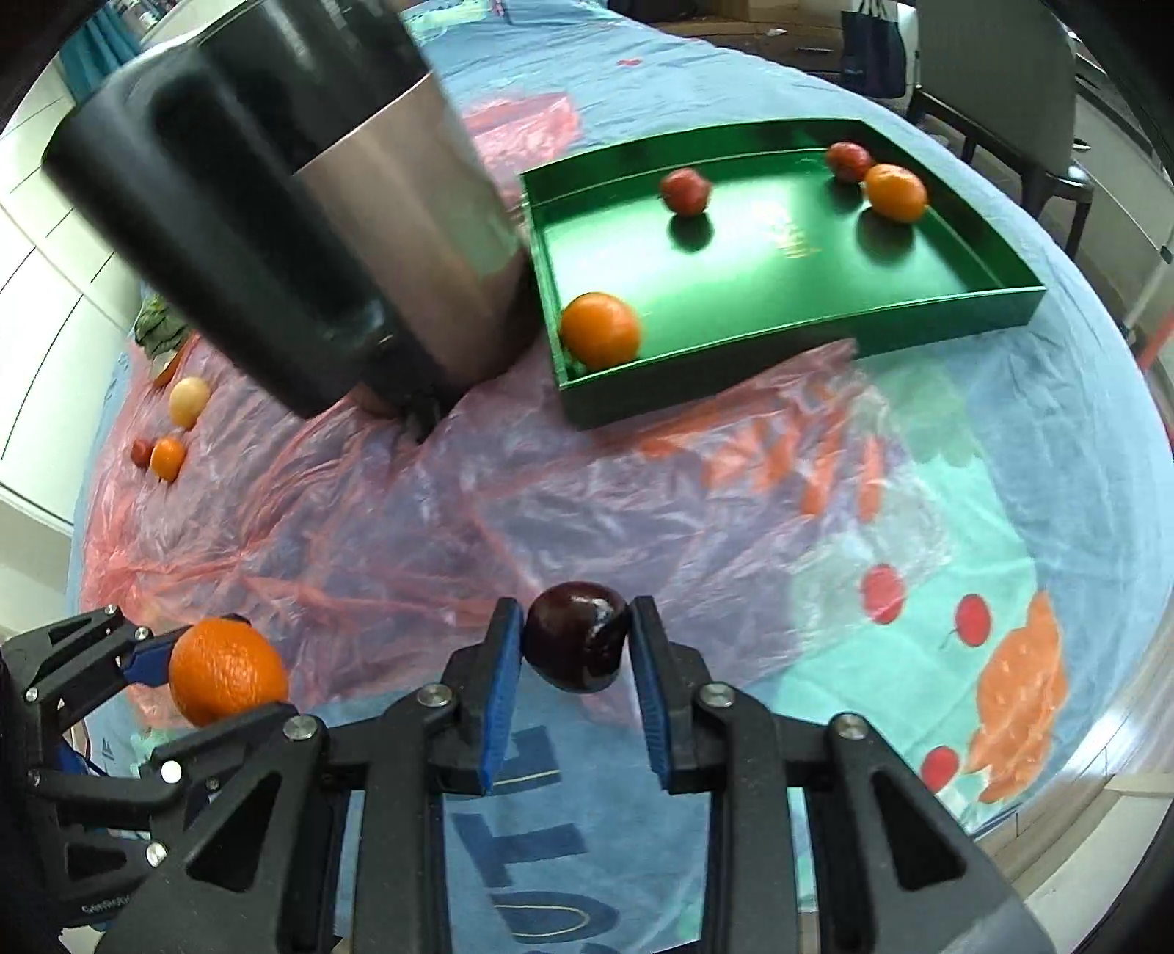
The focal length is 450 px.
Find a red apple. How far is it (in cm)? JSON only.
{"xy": [687, 190], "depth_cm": 22.2}
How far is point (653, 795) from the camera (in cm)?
14.0
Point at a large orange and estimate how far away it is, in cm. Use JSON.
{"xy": [894, 190], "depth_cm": 18.1}
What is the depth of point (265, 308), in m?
0.10
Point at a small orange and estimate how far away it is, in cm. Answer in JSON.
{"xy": [596, 329], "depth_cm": 18.9}
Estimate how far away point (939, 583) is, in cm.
13.5
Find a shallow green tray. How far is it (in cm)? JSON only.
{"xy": [789, 266], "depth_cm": 21.1}
